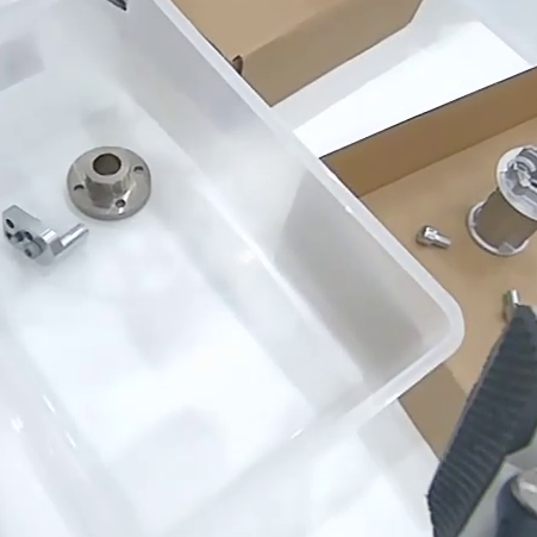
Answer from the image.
| breadth of the round metal flange at (106, 180) (millimeters) | 56 |
| the small metal bracket at (42, 235) distance to camera (millimeters) | 347 |
| the upright metal cylinder at (525, 201) depth (from camera) (millimeters) | 350 |
